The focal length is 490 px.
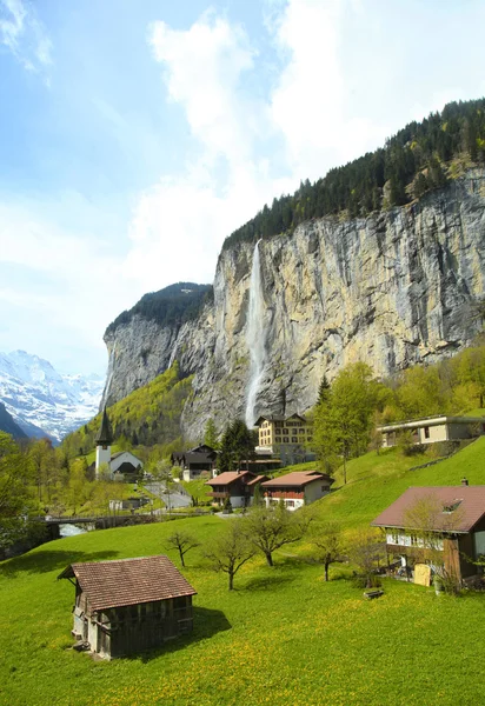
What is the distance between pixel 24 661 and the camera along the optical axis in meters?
25.9

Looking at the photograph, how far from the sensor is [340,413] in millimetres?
73312

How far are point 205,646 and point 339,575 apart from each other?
13549 millimetres

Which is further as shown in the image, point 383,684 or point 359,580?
point 359,580

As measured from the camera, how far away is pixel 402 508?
38.4m

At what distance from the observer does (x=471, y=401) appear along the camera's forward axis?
73.1m

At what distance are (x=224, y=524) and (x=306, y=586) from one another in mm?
24518

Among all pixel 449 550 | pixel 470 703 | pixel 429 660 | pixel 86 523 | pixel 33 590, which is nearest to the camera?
pixel 470 703

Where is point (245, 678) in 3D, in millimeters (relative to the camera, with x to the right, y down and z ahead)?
(126, 13905, 21062)

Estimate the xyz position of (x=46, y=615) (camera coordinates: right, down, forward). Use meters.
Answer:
(-13.31, 17.86, 33.47)

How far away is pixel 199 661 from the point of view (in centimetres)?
2370

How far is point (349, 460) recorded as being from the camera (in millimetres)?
76688

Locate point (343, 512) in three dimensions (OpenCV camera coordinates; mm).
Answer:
(10858, 17208, 53188)

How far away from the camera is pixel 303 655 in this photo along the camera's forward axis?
2267 centimetres

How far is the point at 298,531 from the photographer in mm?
41812

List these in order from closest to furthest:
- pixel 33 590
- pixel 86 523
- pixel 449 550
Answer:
pixel 449 550, pixel 33 590, pixel 86 523

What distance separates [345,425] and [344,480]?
9.17 meters

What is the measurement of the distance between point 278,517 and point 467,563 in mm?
15540

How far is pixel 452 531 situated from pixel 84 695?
22926mm

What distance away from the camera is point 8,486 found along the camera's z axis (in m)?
51.8

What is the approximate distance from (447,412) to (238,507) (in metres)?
35.0

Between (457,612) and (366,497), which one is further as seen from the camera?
(366,497)
